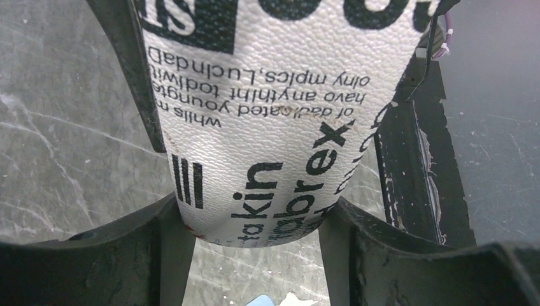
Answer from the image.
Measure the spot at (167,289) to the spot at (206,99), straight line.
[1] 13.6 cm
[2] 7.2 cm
[2] 7.2 cm
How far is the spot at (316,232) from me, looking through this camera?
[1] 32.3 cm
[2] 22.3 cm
[1] 32.3 cm
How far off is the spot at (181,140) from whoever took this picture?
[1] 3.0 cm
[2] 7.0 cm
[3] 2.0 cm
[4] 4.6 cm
[2] 7.0 cm
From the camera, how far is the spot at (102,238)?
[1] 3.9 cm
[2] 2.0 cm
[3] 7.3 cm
[3] 7.3 cm
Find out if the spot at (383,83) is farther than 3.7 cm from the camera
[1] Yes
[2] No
[1] Yes
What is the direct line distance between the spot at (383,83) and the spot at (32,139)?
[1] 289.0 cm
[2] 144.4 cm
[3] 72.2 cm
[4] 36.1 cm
[4] 36.1 cm
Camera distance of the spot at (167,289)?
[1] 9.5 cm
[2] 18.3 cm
[1] 9.5 cm
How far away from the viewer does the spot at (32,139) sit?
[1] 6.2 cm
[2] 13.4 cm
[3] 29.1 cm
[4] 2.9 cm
[3] 29.1 cm
